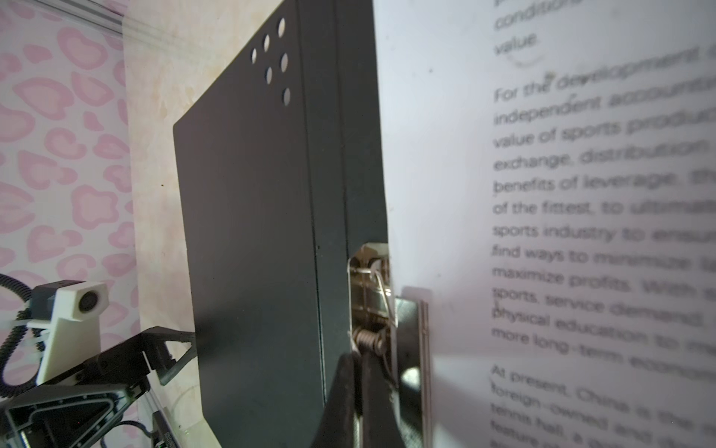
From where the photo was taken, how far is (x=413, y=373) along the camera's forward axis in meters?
0.094

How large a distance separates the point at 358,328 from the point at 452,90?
0.083 meters

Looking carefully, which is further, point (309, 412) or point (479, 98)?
point (309, 412)

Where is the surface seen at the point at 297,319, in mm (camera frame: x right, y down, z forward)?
(-34, 52, 147)

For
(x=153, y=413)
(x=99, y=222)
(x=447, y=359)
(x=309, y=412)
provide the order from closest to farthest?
(x=447, y=359)
(x=309, y=412)
(x=153, y=413)
(x=99, y=222)

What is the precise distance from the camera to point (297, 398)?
156 mm

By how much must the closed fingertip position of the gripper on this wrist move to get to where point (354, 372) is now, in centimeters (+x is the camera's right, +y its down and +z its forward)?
(0.1, -0.3, -0.9)

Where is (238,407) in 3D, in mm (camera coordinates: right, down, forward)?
(-105, 153, 224)

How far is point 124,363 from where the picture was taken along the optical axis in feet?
0.924

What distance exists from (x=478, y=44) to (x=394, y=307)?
0.269 ft

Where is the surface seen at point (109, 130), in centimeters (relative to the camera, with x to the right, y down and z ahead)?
(-55.6, -19.9, 56.2)

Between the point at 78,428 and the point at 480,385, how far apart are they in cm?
31.7

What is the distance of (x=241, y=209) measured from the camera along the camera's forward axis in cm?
18.2

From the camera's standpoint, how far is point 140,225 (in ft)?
1.634

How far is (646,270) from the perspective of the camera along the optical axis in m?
0.056

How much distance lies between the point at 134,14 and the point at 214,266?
0.500 m

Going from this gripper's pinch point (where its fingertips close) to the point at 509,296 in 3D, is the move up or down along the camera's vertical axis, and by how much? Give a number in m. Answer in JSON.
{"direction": "up", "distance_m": 0.031}

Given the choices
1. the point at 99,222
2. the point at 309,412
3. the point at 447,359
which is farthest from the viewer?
the point at 99,222

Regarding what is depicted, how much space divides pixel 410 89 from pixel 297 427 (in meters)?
0.190

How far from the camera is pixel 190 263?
0.289 meters

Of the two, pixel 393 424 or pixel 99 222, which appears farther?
pixel 99 222

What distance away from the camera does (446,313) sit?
0.280 ft

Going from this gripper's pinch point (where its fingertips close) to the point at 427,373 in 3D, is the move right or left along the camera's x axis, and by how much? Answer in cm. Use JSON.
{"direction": "right", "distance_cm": 2.8}

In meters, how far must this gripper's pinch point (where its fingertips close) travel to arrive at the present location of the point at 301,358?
0.068

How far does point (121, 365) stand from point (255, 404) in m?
0.198

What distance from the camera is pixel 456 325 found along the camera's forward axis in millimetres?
84

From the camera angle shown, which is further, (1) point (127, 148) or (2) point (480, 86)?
(1) point (127, 148)
